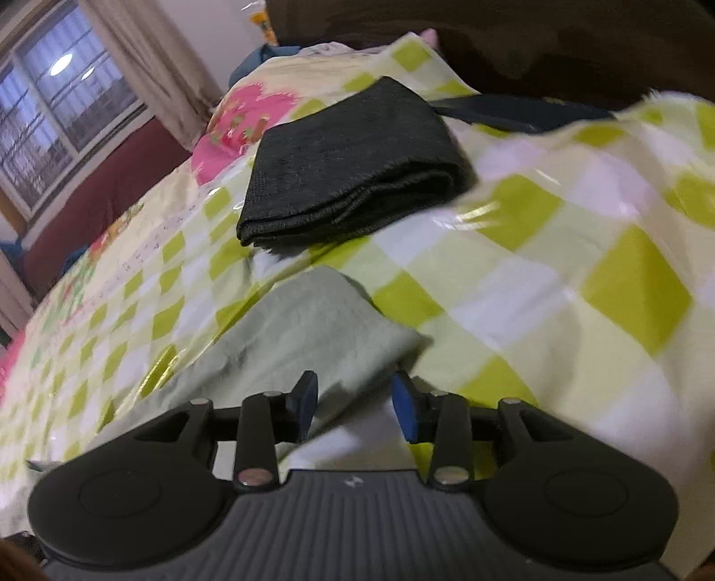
closer: the point at [598, 165] or the folded dark grey garment:
The point at [598, 165].
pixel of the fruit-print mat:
Not found.
